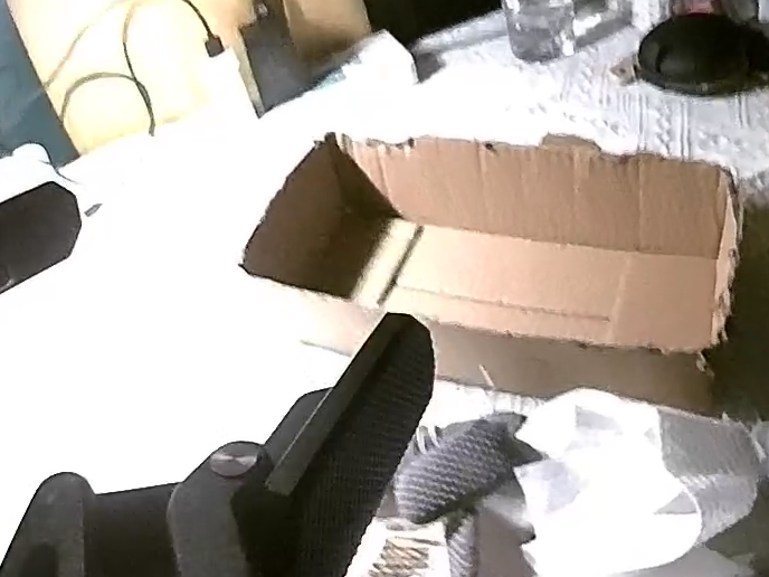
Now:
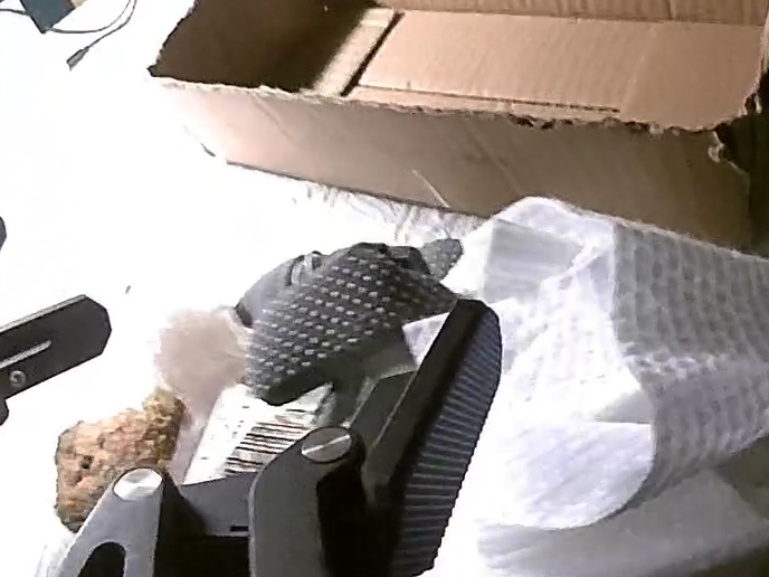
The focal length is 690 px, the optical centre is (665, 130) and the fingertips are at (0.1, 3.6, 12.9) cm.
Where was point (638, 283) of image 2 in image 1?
[672, 441]
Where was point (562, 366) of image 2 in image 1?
[627, 486]
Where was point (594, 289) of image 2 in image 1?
[648, 445]
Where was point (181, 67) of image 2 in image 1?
[258, 263]
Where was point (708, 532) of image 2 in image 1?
[713, 574]
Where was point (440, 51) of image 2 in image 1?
[462, 263]
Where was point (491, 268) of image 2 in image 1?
[575, 435]
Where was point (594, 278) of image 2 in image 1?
[648, 440]
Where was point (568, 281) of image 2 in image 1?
[626, 441]
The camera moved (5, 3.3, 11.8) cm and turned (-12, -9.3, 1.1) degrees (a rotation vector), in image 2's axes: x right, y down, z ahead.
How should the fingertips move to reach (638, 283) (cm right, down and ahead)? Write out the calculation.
In image 1: (672, 441)
Lens distortion: large, but it has little effect on this depth
Without the rotation = (672, 441) rotated by (12, 9.3, -1.1) degrees = (786, 282)
Shift in x = 786 - 638 = 148 px
Pixels from centre = 786 - 665 = 121 px
Depth = (focal length * move right - pixels from centre * move ahead) / shift = (690 * 5 - 121 * 11.8) / 148 = (3450 - 1427.8) / 148 = 2022.2 / 148 = 13.7 cm
Right of the camera = (x - centre x) * depth / focal length = (638 - 665) * 13.7 / 690 = -0.5 cm
Down from the camera = (y - centre y) * depth / focal length = (283 - 130) * 13.7 / 690 = 3.0 cm
From the fingertips = (right, down, depth) - fingertips = (-0.5, 3.0, 13.7) - (0.1, 3.6, 12.9) = (-0.6, -0.6, 0.8) cm
Would the fingertips close on that exact spot? maybe
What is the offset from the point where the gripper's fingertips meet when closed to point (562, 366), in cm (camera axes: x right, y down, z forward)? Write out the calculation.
In image 1: (627, 486)
Lens distortion: large, but it has little effect on this depth
Without the rotation = (627, 486) rotated by (12, 9.3, -1.1) degrees = (743, 319)
Shift in x = 743 - 562 = 181 px
Pixels from centre = 743 - 665 = 78 px
Depth = (focal length * move right - pixels from centre * move ahead) / shift = (690 * 5 - 78 * 11.8) / 181 = (3450 - 920.4) / 181 = 2529.6 / 181 = 14.0 cm
Right of the camera ~ -2.2 cm
Down from the camera ~ 5.0 cm
From the fingertips = (right, down, depth) - fingertips = (-2.2, 5.0, 14.0) - (0.1, 3.6, 12.9) = (-2.3, 1.4, 1.1) cm
Would the fingertips close on that exact spot? maybe
